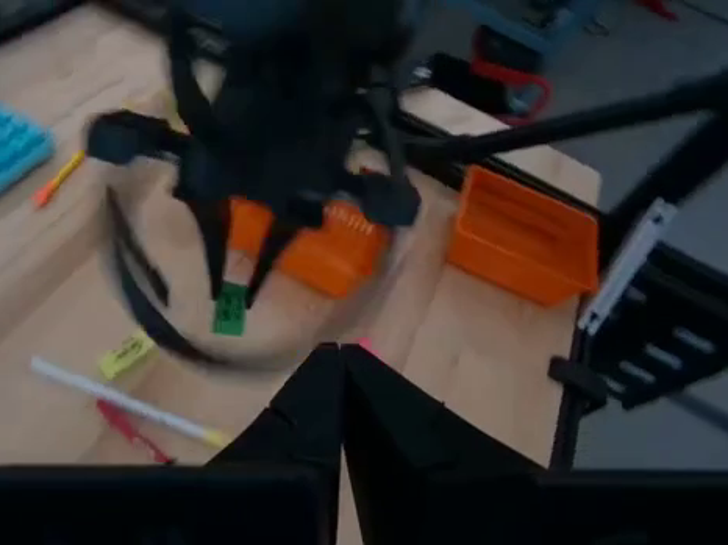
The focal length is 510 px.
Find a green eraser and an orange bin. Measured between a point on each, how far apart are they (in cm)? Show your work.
Green eraser: pixel (228, 311), depth: about 30.5 cm
Orange bin: pixel (527, 236), depth: about 59.8 cm
Difference in the image plane: about 32.1 cm
Depth difference = 59.8 - 30.5 = 29.3 cm
Straight-line distance = sqrt(difference in the image plane^2 + depth difference^2) = sqrt(32.1^2 + 29.3^2) = 43.5 cm
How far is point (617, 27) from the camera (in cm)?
309.0
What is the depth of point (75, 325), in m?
0.418
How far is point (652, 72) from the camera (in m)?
2.836
